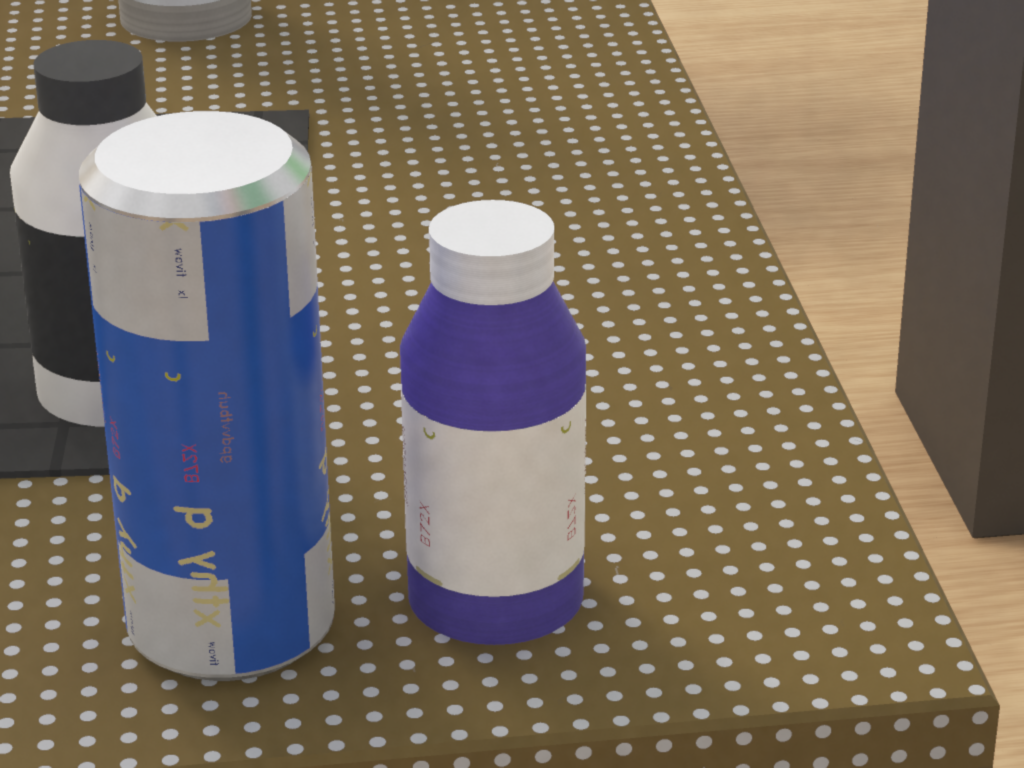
Input: At what distance from the camera does the can at (212, 389) appear, in centimetres? Roughly is fine. Format: JSON
Output: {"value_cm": 55}
Input: At what distance from the camera does the bottle at (494, 432) appear, in centimetres? Roughly is fine. Format: JSON
Output: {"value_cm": 58}
Input: At what distance from the camera does the point at (233, 163) appear, in centimetres? Roughly is fine. Format: JSON
Output: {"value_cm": 55}
Input: At what distance from the camera does the point at (10, 258) appear, in centimetres? Roughly is fine. Format: JSON
Output: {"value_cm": 80}
Input: At what distance from the camera does the point at (331, 302) appear, in centimetres? Roughly is fine. Format: JSON
Output: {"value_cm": 77}
Input: At what distance from the camera does the point at (762, 65) appear, in centimetres? Roughly is fine. Format: JSON
Output: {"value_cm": 294}
Input: Find the depth of the point at (465, 623). Measure in centimetres. Roughly is fine. Format: JSON
Output: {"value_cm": 61}
